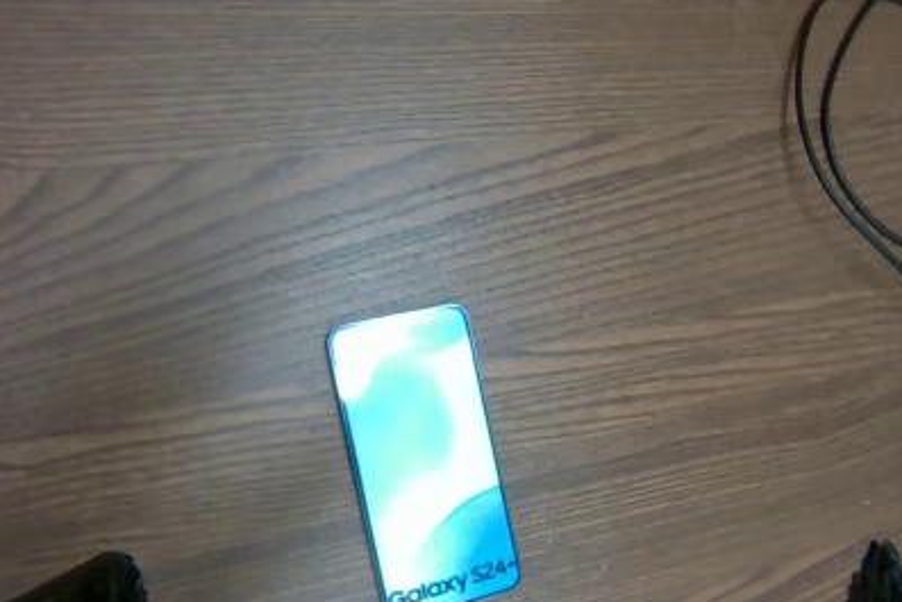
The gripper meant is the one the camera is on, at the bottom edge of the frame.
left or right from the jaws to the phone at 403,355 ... left
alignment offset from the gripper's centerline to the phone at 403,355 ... 5.5 cm left, 10.8 cm down
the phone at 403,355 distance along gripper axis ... 27.4 cm
